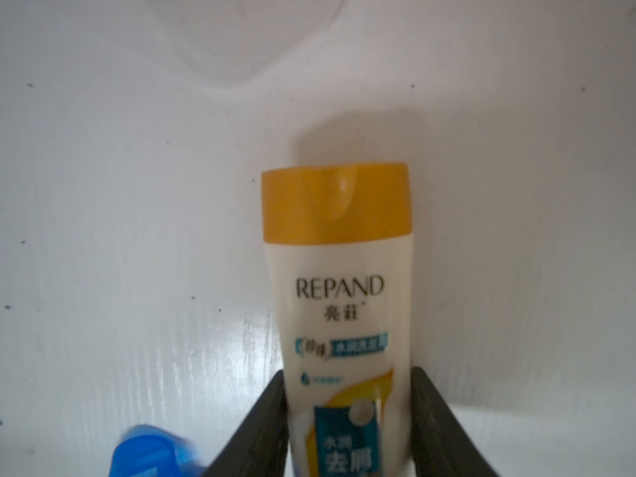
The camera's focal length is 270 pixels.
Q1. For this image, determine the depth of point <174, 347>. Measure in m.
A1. 0.106 m

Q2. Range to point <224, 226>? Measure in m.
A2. 0.095 m

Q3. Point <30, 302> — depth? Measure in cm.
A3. 10.9 cm

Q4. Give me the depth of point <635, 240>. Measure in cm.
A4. 7.9 cm

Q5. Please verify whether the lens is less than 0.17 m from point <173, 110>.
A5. yes

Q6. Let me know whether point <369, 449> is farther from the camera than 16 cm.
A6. no

